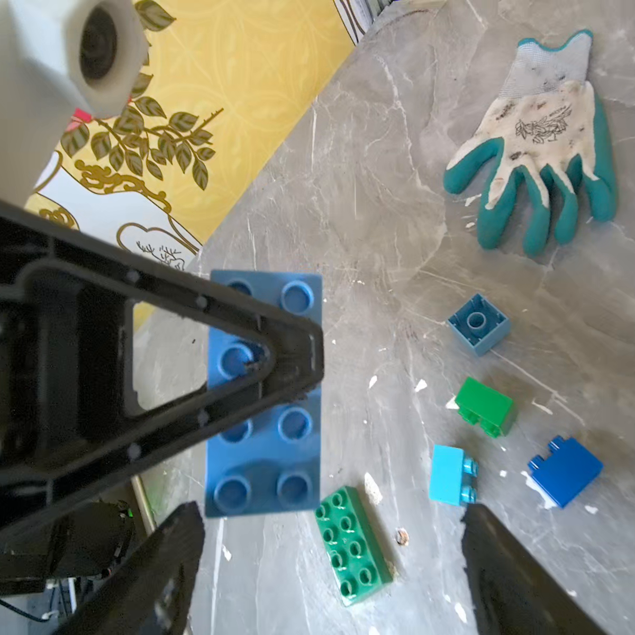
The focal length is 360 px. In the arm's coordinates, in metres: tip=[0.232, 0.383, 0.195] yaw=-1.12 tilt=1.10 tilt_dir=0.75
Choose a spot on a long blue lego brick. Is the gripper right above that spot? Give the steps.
Long blue lego brick: pixel (264, 456)
Going straight down, the gripper lands at: (469, 546)
Offset right in the picture ~ -0.018 m
Offset up in the picture ~ 0.016 m
Picture right, in the arm's axes = (cos(yaw), sin(yaw)) = (cos(-1.12), sin(-1.12)) = (0.436, -0.900)
Picture up, in the arm's axes = (-sin(yaw), cos(yaw)) = (0.900, 0.436)
Move = offset right * picture right + offset up * picture up = -0.018 * (0.436, -0.900) + 0.016 * (0.900, 0.436) = (0.007, 0.023) m
Target = tip + move = (0.232, 0.383) + (0.007, 0.023) = (0.239, 0.406) m
Distance to move = sqrt(0.007**2 + 0.023**2) = 0.024 m
Lined up (within 0.02 m)? 0.024 >= 0.02, so no
